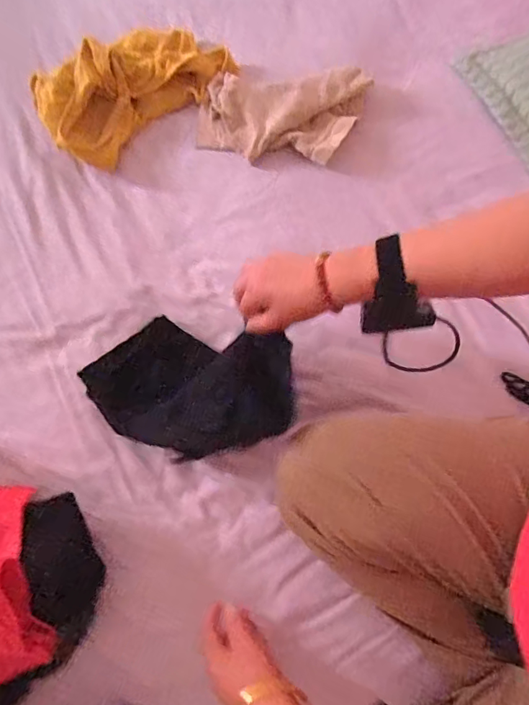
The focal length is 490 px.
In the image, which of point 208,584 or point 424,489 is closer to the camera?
point 424,489

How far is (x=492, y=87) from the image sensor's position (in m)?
0.722

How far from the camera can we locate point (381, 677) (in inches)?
20.27

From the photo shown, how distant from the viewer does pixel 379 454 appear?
0.459m

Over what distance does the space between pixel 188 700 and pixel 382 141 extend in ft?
2.410

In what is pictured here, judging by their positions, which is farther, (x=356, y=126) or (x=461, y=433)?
(x=356, y=126)

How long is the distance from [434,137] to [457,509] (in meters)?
0.537

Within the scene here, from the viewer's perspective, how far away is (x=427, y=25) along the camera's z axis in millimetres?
768

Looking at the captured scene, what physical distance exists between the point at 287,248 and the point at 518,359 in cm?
33.1

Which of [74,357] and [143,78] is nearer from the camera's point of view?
[74,357]

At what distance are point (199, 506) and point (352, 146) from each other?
0.527m

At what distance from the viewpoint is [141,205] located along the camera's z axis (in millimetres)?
676

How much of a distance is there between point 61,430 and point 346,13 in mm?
755

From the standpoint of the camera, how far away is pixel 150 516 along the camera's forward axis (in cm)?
55.7

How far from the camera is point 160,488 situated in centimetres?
56.7

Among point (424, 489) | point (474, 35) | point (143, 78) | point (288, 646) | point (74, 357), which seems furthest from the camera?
point (474, 35)

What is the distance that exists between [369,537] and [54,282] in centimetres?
49.0

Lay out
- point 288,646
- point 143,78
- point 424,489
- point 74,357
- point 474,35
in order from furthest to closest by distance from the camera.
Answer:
point 474,35 > point 143,78 > point 74,357 > point 288,646 > point 424,489

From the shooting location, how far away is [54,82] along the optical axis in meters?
0.639

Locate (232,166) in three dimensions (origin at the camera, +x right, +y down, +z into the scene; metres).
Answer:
(-0.045, -0.261, 0.679)

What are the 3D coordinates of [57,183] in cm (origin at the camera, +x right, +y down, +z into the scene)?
(-28.8, -23.5, 67.6)

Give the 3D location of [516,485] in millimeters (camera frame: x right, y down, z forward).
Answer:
(225, 119, 434)

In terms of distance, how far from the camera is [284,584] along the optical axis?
0.548 metres
